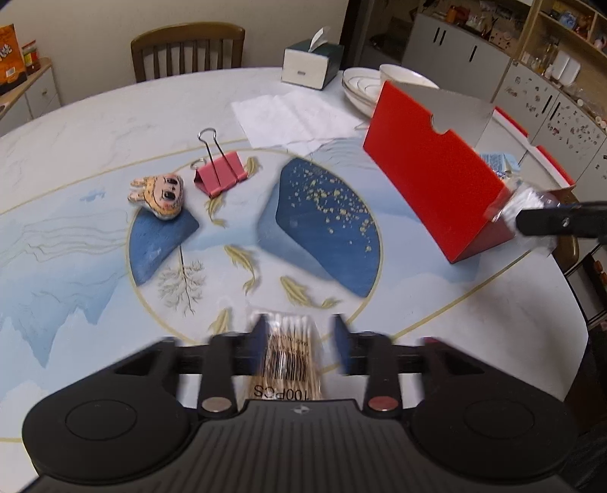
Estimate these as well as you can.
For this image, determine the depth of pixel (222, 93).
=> about 43.3 centimetres
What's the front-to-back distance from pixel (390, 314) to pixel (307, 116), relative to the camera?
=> about 17.0 centimetres
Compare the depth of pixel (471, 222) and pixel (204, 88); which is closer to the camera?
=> pixel (471, 222)
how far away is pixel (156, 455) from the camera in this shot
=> about 4.0 centimetres
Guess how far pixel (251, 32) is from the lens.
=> about 93.1 centimetres
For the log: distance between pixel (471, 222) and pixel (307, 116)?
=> about 29.1 centimetres
